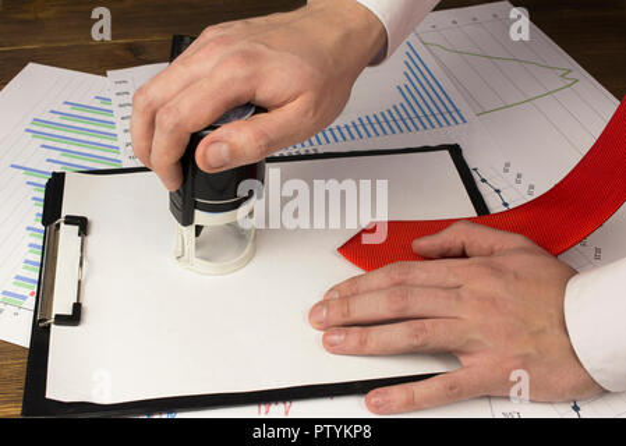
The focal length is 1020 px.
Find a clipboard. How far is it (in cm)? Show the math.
Pixel: (194, 400)
Edges: (31, 346), (487, 212)
Size in pixels = √((487 − 31)² + (346 − 212)²) = 475 px
Physical size ≈ 30.4 cm
Depth = focal length × physical size ÷ size in pixels = 1020 × 30.4 ÷ 475 = 65.3 cm
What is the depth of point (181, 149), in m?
0.645
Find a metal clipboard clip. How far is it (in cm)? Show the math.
Pixel: (55, 268)
Edges: (55, 324), (67, 215)
Size in pixels = √((67 − 55)² + (324 − 215)²) = 110 px
Physical size ≈ 7.4 cm
Depth = focal length × physical size ÷ size in pixels = 1020 × 7.4 ÷ 110 = 68.6 cm
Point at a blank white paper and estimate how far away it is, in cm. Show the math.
Pixel: (222, 311)
Edges: (50, 340), (473, 215)
Size in pixels = √((473 − 50)² + (340 − 215)²) = 441 px
Physical size ≈ 29.8 cm
Depth = focal length × physical size ÷ size in pixels = 1020 × 29.8 ÷ 441 = 68.9 cm
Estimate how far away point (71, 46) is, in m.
0.921
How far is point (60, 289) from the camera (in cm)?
68.8
